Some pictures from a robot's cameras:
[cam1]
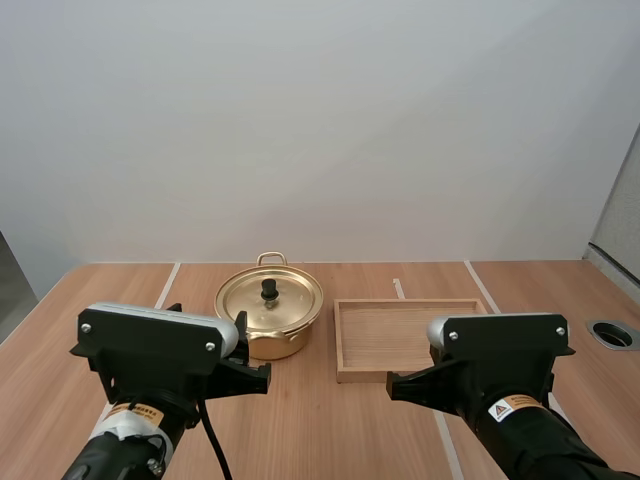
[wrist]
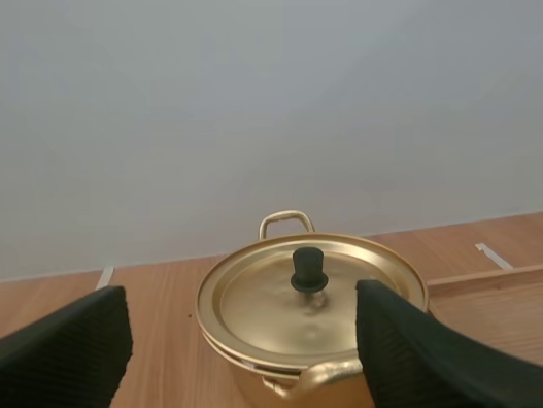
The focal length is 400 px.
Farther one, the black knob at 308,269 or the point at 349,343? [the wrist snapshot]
the black knob at 308,269
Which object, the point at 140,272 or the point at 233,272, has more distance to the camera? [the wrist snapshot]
the point at 140,272
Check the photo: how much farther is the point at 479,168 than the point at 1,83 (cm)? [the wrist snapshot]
roughly 8.8 centimetres
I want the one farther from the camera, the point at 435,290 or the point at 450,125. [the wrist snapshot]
the point at 450,125
